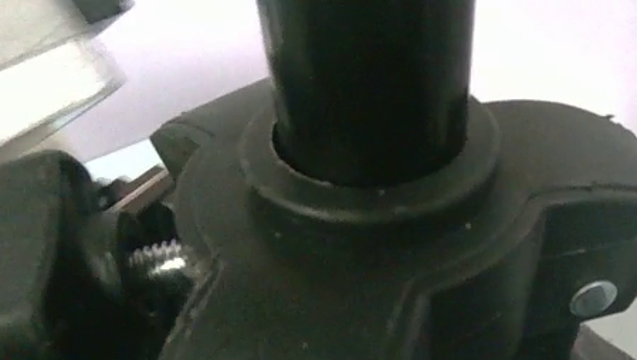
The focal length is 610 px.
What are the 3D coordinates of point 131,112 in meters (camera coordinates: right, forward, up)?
(-0.217, 0.781, 0.078)

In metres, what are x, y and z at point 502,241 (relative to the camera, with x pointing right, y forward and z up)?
(0.021, 0.066, -0.007)

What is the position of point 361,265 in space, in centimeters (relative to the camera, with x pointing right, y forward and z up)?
(0.5, 6.5, -0.9)

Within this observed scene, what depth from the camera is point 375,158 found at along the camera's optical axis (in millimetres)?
68

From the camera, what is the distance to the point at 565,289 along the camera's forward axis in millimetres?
79

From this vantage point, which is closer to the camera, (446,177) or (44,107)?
(446,177)

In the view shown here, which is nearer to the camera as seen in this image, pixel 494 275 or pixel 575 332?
pixel 494 275

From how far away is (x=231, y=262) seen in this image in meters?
0.068

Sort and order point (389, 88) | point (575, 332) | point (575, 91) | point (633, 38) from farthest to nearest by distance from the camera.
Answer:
1. point (575, 91)
2. point (633, 38)
3. point (575, 332)
4. point (389, 88)

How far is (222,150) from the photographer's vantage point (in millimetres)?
85

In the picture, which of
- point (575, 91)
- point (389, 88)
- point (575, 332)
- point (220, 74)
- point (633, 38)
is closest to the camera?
point (389, 88)

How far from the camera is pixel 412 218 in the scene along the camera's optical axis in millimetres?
66

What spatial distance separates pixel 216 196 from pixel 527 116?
0.044 m

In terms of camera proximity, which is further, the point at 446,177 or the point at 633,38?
the point at 633,38

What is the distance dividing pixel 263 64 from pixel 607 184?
2.705 ft

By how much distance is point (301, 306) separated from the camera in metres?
0.063

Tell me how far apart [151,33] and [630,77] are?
21.18 inches

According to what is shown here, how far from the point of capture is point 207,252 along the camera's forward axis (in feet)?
0.229

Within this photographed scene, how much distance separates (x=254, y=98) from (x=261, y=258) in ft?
0.109

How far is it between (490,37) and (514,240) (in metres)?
0.706

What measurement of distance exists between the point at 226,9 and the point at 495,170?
778 mm

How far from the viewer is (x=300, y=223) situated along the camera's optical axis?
0.227 feet

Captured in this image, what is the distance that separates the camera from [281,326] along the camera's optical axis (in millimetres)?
61
